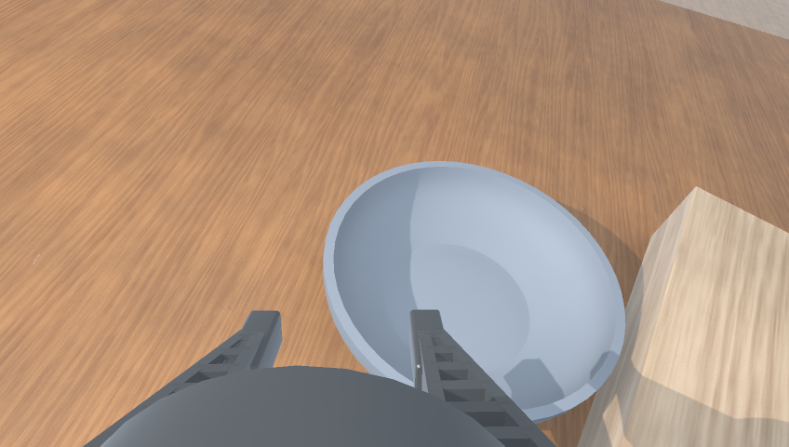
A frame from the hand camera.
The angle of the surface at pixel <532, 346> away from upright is 67 degrees.
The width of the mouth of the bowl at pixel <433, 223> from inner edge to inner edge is 150 millimeters.
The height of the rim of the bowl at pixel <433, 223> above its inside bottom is 36 millimeters.
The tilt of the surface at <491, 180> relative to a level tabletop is 85 degrees.
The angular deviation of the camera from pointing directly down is 42 degrees.
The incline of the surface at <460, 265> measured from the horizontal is 0 degrees.
